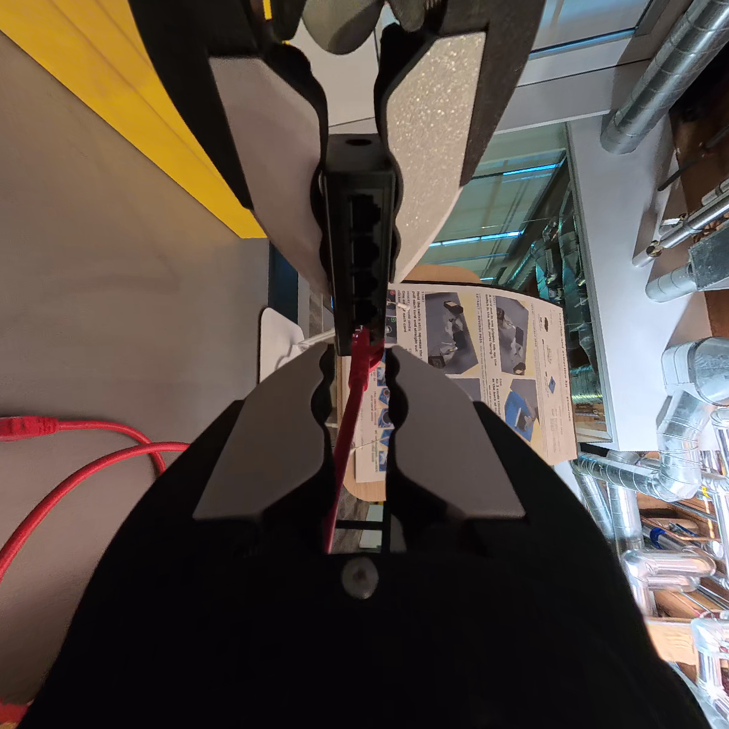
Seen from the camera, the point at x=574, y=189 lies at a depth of 277.7 cm.
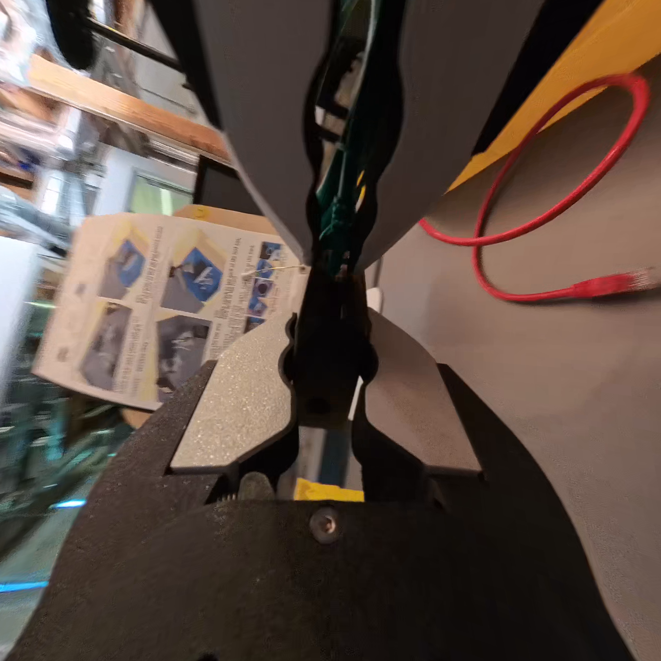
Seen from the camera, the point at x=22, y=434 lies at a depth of 280.9 cm.
